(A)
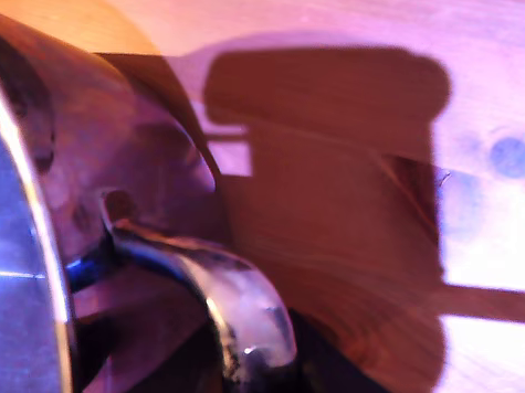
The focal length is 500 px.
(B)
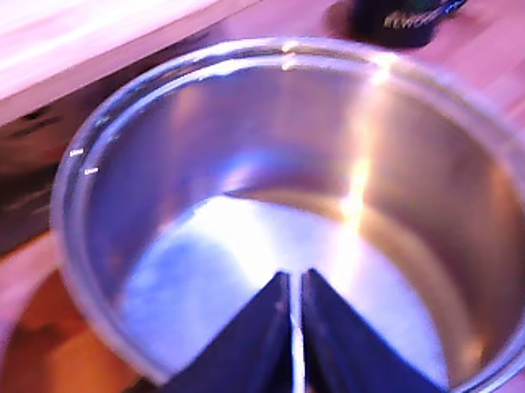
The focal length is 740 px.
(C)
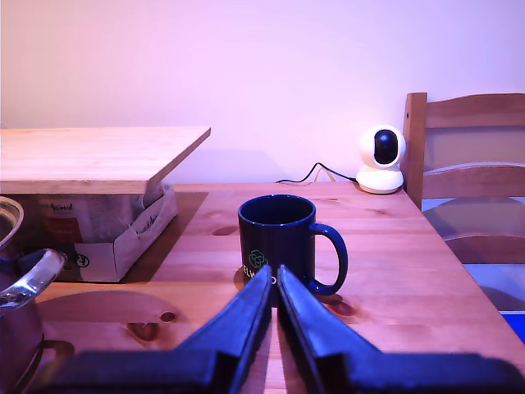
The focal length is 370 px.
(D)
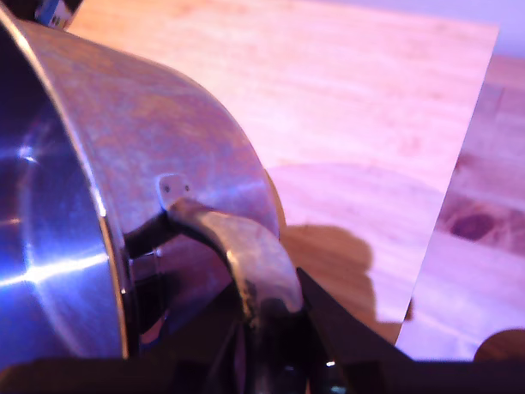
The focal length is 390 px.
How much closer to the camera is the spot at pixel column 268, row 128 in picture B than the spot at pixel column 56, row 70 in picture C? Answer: 22.7 cm.
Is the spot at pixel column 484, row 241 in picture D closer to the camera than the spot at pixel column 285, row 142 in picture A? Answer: No.
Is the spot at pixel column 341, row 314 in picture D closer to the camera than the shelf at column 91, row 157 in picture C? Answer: Yes.
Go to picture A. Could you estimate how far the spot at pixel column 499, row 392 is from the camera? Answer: 18.2 cm.
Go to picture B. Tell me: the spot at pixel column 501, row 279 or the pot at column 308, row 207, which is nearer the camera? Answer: The spot at pixel column 501, row 279.
